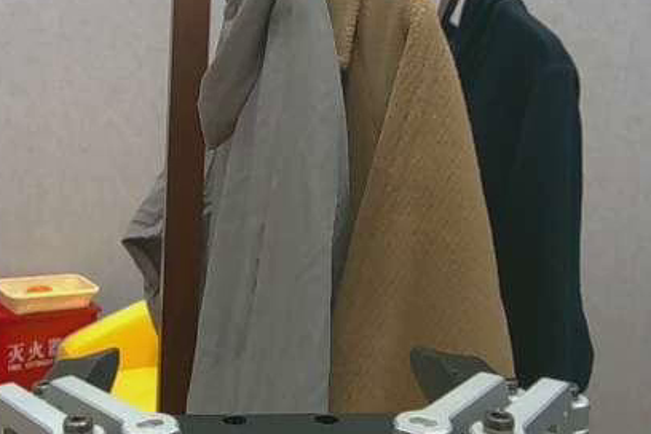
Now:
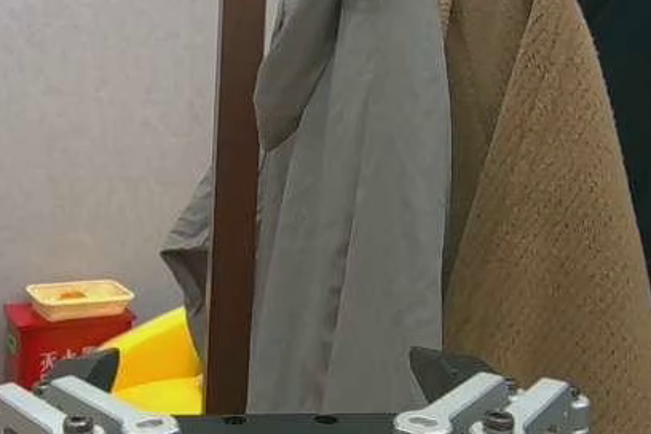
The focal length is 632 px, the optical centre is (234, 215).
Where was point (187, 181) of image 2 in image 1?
[150, 178]
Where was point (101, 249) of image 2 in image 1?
[66, 244]
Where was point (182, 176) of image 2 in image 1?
[145, 173]
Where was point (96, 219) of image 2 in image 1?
[61, 215]
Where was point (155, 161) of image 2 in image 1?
[119, 159]
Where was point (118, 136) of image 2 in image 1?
[83, 135]
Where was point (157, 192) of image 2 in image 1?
[121, 189]
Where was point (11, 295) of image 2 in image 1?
out of view
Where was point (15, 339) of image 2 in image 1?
out of view
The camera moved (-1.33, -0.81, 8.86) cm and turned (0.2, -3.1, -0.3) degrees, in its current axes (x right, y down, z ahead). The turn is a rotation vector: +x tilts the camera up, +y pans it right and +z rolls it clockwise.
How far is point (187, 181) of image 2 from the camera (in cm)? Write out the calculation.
Match in image 1: (150, 178)
Lens distortion: small
Corrected for the turn = (150, 178) rotated by (-0.2, 3.1, 0.3) degrees = (185, 180)
Parallax in x = 185 - 187 = -2 px, too small to triangulate
Estimated depth ≈ 214.7 cm
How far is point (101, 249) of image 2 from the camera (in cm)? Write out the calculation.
Match in image 1: (66, 244)
Lens distortion: small
Corrected for the turn = (66, 244) rotated by (-0.2, 3.1, 0.3) degrees = (102, 245)
Parallax in y = 245 - 249 = -4 px, too small to triangulate
Estimated depth ≈ 205.8 cm
